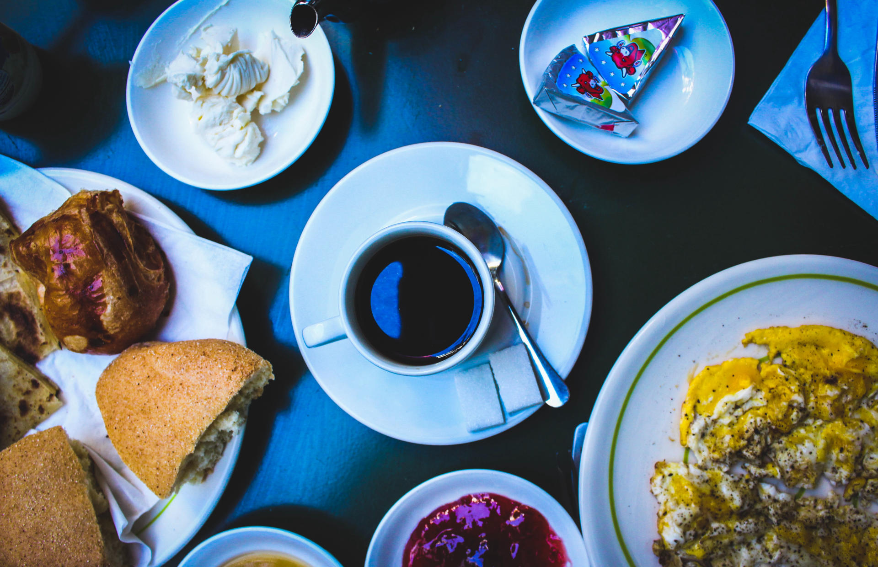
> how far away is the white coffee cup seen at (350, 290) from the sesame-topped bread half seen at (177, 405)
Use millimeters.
approx. 114 millimeters
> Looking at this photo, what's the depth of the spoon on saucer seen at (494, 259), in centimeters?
approx. 27.8 centimeters
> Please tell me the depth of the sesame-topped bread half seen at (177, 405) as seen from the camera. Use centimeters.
approx. 28.1 centimeters
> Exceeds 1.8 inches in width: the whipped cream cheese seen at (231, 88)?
yes
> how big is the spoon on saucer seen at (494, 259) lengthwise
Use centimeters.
approx. 11.4 centimeters
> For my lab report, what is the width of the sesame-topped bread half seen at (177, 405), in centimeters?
approx. 7.3 centimeters
